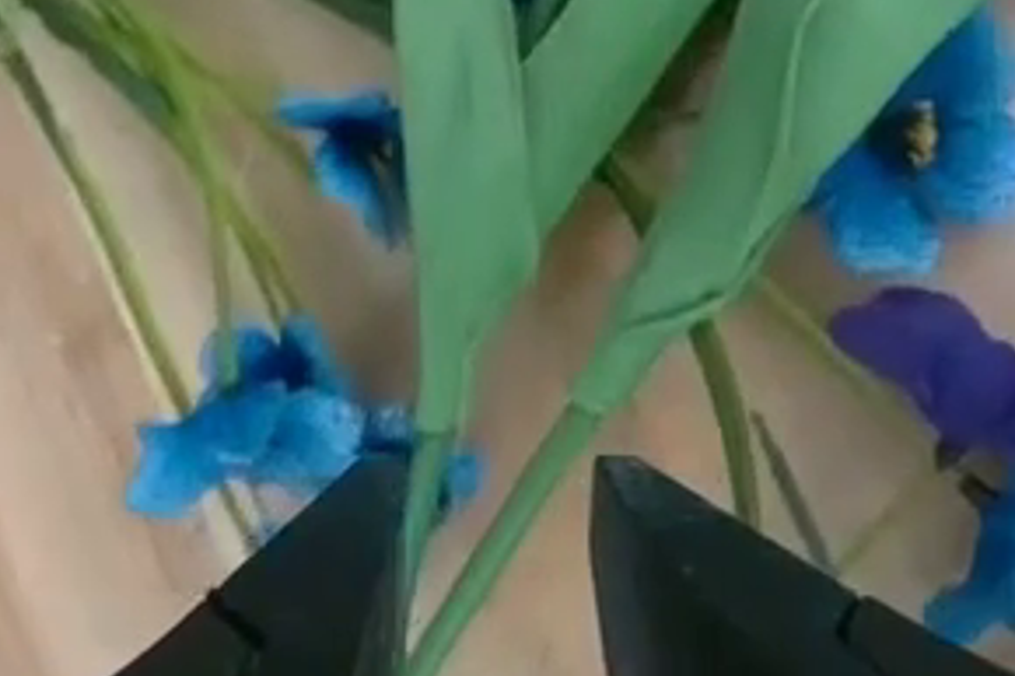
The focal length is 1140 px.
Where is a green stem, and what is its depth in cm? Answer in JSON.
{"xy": [484, 576], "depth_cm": 16.7}
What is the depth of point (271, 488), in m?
0.187
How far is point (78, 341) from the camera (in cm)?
20.2
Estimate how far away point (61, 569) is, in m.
0.207
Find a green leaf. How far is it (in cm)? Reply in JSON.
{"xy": [463, 124], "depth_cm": 13.7}
